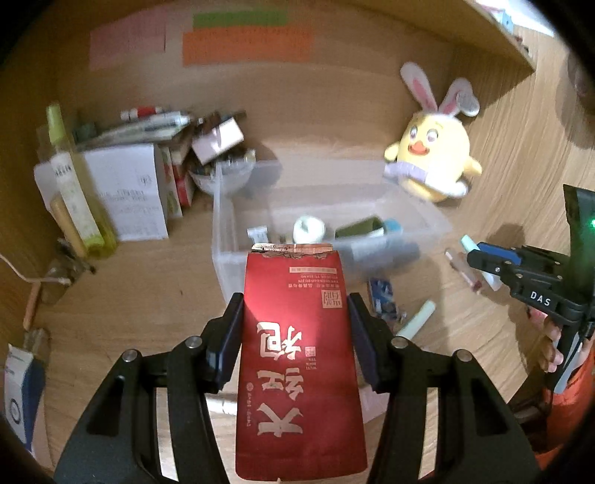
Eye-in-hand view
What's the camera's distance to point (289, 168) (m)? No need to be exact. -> around 0.30 m
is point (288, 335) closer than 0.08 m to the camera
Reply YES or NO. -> NO
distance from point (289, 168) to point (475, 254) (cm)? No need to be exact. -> around 25 cm
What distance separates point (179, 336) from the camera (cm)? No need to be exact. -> around 19 cm
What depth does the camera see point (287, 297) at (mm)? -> around 114 mm
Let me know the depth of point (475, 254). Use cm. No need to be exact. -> around 18 cm
